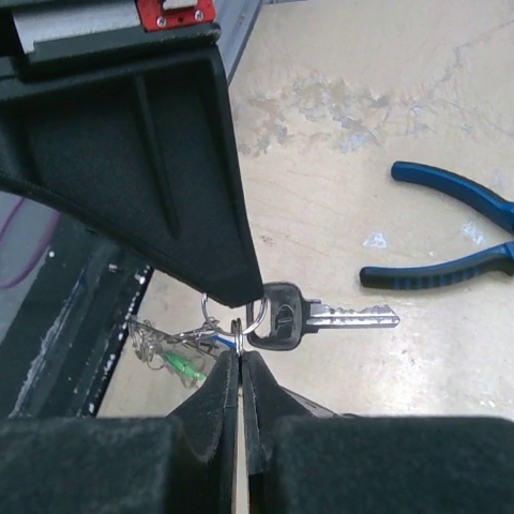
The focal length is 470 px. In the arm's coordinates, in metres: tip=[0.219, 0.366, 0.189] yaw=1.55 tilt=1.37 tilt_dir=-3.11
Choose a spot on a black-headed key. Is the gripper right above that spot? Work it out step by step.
Black-headed key: at (286, 316)
Where the gripper would land: (309, 444)
Offset right in the picture ≈ 0.013 m (measured parallel to the ground, though from here the point appears left of the landing spot)
Offset up in the picture ≈ 0.015 m
Picture right, in the arm's axes = (cos(yaw), sin(yaw)) = (cos(1.55), sin(1.55)) = (0.021, 1.000)
Picture up, in the arm's axes = (-sin(yaw), cos(yaw)) = (-1.000, 0.021)
Move = offset right × picture right + offset up × picture up = 0.013 × (0.021, 1.000) + 0.015 × (-1.000, 0.021) = (-0.015, 0.013) m
New position = tip + move = (0.219, 0.366) + (-0.015, 0.013) = (0.204, 0.379) m
Distance to move = √((-0.015)² + 0.013²) = 0.01985 m
Lined up (within 0.02 m)? 0.01985 < 0.02, so yes
